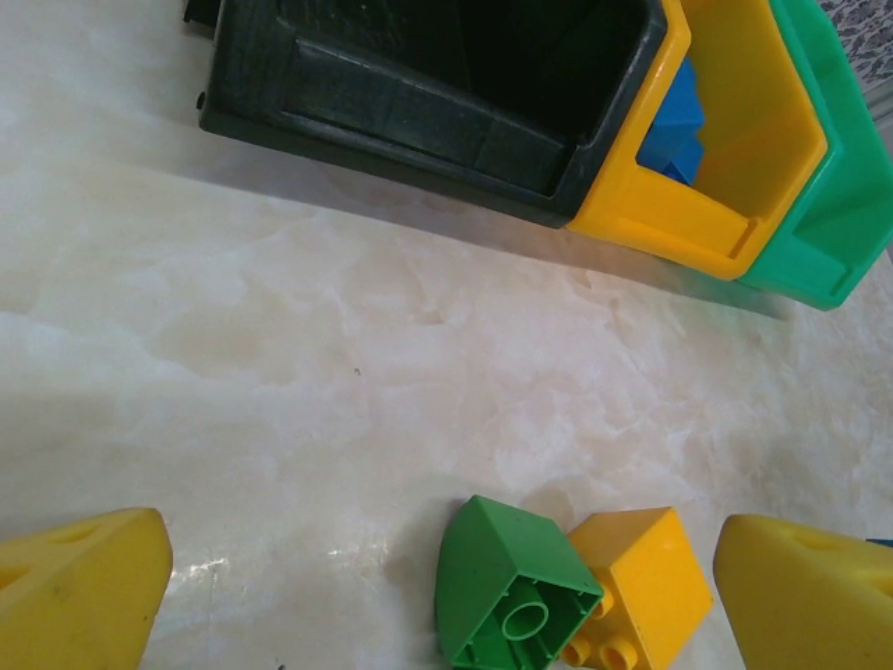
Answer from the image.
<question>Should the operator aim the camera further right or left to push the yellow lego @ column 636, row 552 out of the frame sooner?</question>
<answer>Left.</answer>
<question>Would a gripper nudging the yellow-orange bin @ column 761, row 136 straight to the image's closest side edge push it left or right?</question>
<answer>Right.</answer>
